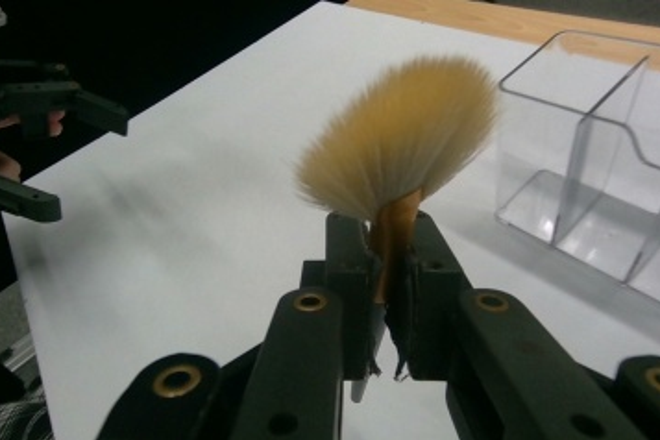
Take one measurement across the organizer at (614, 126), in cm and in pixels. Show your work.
True size ≈ 12.4 cm
Edge pixels: (612, 37), (612, 276)
Apparent size = 276 − 37 = 239 px
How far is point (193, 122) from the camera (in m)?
0.459
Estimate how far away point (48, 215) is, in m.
0.245
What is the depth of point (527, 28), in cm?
44.4
